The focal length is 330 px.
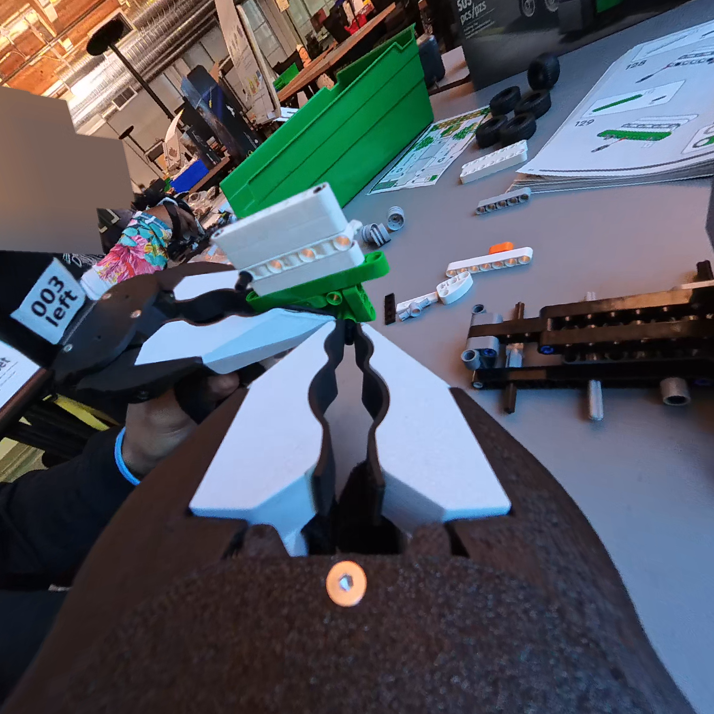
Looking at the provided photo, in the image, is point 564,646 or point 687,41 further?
point 687,41

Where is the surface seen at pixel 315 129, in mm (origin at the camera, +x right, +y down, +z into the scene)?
(-50, -268, 384)

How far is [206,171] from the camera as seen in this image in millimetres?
2435

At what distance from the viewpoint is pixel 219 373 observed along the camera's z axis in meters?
0.16

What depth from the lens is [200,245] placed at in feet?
3.00

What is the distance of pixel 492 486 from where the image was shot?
0.224 feet

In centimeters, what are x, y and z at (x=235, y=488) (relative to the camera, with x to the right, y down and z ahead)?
(-2.5, 2.7, 6.7)

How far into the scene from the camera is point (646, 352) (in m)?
0.13

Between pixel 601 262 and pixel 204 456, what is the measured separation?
212 mm

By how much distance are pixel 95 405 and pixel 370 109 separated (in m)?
0.95

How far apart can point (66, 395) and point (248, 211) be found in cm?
64.2

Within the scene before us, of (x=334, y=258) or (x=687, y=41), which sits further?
(x=687, y=41)

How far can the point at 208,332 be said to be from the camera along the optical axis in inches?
6.20

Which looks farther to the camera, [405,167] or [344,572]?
[405,167]

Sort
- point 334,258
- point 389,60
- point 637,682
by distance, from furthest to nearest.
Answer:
point 389,60 > point 334,258 > point 637,682

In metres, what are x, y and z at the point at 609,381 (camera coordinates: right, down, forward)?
(0.106, 0.010, 0.139)

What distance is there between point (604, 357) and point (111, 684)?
0.17 m

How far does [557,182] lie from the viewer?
0.24 meters

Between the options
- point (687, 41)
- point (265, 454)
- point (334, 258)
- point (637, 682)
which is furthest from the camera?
point (687, 41)

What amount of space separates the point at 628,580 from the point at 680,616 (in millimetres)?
13

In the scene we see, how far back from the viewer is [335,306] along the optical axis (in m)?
0.15

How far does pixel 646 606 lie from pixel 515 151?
1.030ft

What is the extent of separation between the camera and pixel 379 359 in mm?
107
